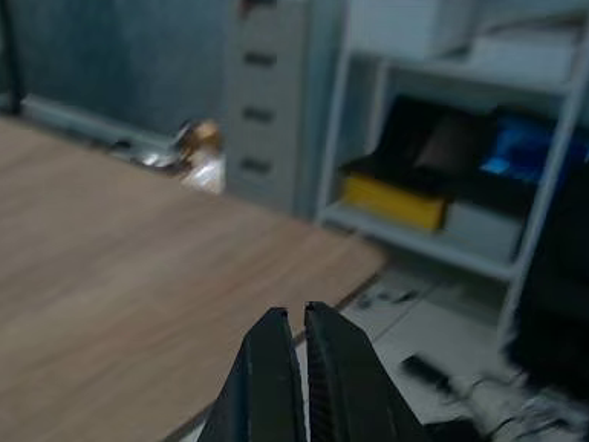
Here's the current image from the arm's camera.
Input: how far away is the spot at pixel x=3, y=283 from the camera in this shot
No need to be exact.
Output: 0.38 meters.
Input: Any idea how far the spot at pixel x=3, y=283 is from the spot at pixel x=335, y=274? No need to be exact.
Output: 0.21 meters.
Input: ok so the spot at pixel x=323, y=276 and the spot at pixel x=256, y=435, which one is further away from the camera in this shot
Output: The spot at pixel x=323, y=276.
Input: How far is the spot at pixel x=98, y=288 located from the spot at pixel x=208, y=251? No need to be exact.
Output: 0.08 meters.
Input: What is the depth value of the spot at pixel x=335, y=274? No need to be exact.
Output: 0.41 meters.
